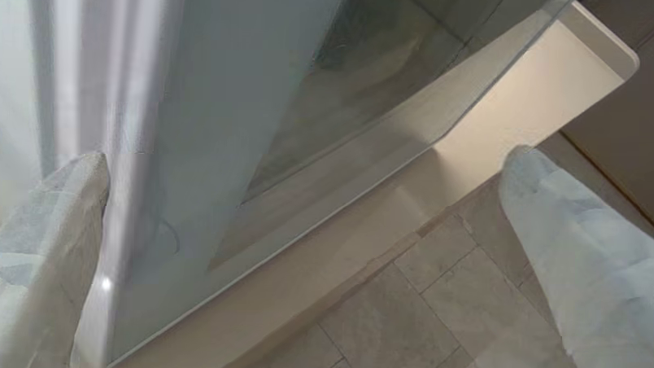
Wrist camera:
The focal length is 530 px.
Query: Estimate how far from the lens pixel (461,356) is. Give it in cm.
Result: 156cm
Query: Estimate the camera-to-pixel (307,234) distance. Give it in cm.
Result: 43cm
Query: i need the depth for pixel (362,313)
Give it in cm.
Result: 147cm
